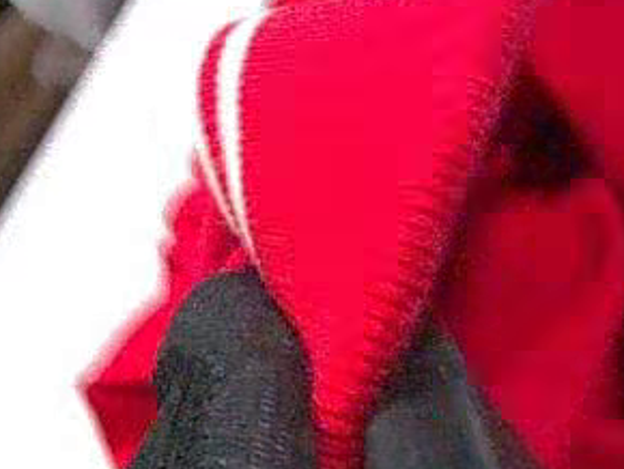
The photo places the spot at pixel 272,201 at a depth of three inches.
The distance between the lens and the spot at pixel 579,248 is seven inches.
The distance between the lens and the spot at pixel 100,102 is twenty-two inches.
